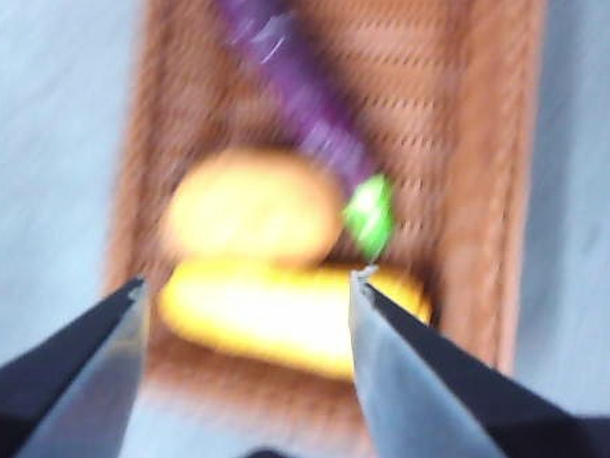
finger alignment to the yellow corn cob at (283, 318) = Right: 0.5 in, down: 3.8 in.
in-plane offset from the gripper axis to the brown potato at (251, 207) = Left: 0.1 in, down: 1.8 in.
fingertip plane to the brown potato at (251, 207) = 5.6 in.
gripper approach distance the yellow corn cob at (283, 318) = 5.1 in.
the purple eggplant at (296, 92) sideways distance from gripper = Right: 0.7 in.
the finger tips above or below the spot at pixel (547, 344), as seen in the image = Above.
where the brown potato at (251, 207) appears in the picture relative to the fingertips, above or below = Above.
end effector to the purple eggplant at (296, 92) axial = 7.0 in.
